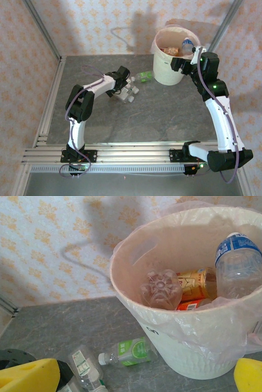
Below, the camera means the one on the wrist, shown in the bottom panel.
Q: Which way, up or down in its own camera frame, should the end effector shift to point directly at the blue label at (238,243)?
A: In my own camera frame, to point at the blue label at (238,243) I have to go up.
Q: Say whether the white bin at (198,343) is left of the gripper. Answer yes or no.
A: No.
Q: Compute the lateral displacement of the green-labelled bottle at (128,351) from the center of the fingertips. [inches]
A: The left/right displacement of the green-labelled bottle at (128,351) relative to the tool tip is 1.8 in left.
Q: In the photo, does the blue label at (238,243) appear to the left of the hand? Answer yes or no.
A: No.
